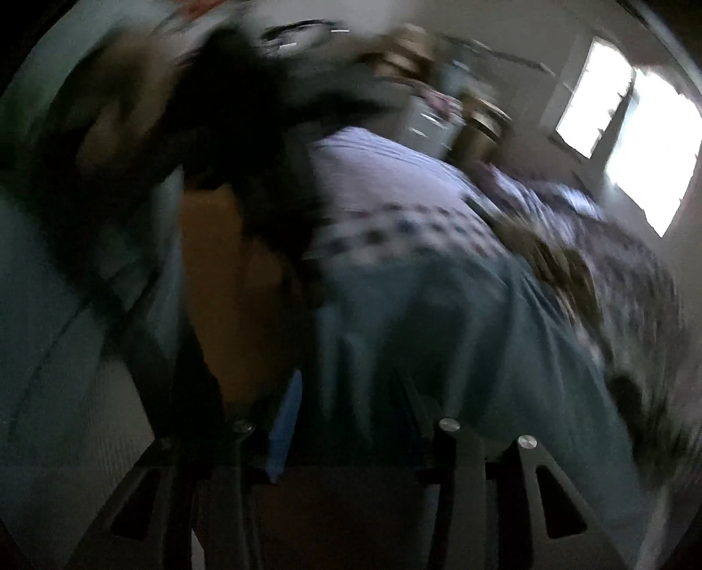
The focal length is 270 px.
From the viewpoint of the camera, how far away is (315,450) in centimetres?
13.7

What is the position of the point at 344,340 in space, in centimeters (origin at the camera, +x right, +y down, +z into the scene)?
(-0.1, 2.4, 18.1)

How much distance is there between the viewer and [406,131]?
3.767ft

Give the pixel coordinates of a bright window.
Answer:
(632, 118)

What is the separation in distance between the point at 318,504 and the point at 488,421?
0.138 m

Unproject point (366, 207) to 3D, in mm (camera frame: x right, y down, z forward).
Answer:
(27, -133, 353)

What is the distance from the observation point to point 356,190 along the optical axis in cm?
37.8

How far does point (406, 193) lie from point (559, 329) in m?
0.307

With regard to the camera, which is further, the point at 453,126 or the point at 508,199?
the point at 453,126

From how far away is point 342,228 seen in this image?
0.328 m

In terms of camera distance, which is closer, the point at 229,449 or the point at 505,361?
the point at 229,449

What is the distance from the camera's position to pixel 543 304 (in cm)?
29.6

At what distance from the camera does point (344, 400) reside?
151mm

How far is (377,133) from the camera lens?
121.6 cm

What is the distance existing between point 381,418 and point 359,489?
0.044m

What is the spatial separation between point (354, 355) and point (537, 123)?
1.877 meters

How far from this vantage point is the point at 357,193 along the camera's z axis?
0.373m

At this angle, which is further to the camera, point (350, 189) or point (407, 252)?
point (350, 189)
